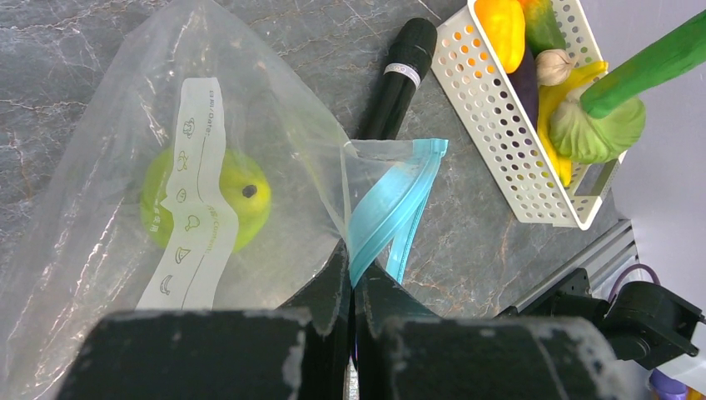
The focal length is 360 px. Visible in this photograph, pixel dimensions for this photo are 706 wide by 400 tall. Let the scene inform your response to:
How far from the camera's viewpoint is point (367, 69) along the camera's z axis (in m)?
0.364

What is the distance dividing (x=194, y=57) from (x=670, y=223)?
0.772 metres

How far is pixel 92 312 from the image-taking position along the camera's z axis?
23.5cm

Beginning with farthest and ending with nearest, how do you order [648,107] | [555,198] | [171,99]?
[648,107] → [555,198] → [171,99]

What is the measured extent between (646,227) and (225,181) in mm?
737

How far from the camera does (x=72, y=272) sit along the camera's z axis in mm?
230

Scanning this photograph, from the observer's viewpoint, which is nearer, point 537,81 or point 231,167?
point 231,167

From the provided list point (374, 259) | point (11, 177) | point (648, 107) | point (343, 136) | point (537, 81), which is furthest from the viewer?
point (648, 107)

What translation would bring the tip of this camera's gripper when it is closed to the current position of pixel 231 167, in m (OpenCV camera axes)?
(-0.100, -0.045, 0.139)

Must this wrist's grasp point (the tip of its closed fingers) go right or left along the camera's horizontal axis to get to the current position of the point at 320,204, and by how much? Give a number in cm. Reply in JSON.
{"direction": "left", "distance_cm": 3.1}

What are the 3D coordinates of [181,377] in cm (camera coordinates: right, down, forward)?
(-1.5, 1.5, 3.0)

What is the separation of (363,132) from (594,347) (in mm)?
318

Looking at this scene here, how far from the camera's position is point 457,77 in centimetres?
39.3

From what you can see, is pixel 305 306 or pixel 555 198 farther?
pixel 555 198

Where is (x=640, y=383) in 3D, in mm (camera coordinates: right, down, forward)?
(489, 317, 618)

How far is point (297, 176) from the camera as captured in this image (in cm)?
30.4

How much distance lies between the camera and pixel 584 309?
45.8cm

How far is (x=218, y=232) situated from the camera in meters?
0.283

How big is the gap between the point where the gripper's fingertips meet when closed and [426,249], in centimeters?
25.6

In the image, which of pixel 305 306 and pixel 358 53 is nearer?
pixel 305 306

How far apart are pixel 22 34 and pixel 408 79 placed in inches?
11.16

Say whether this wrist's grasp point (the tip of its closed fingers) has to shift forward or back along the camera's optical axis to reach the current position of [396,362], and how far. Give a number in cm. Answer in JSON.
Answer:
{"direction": "back", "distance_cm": 11.8}

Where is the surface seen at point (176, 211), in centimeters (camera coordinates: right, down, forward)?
(-13.7, 0.8, 26.8)

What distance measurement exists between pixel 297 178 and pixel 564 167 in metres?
0.372

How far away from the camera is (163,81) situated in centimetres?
26.5

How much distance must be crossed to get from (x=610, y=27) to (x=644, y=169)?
25.4cm

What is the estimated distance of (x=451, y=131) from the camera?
1.393 ft
